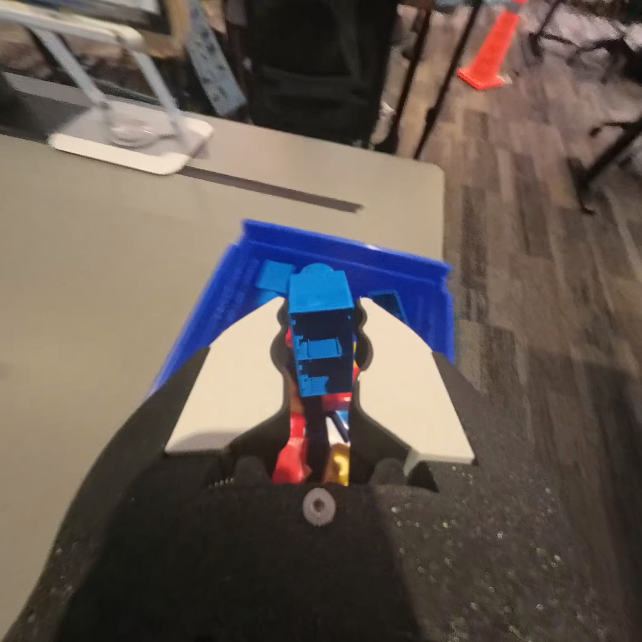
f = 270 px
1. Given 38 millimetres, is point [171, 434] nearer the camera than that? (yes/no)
No
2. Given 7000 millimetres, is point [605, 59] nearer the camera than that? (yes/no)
Yes
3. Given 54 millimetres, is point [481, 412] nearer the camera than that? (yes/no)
No
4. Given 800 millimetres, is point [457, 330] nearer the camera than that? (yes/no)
No
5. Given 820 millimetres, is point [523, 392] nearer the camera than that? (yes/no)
No
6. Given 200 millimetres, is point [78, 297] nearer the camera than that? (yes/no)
No
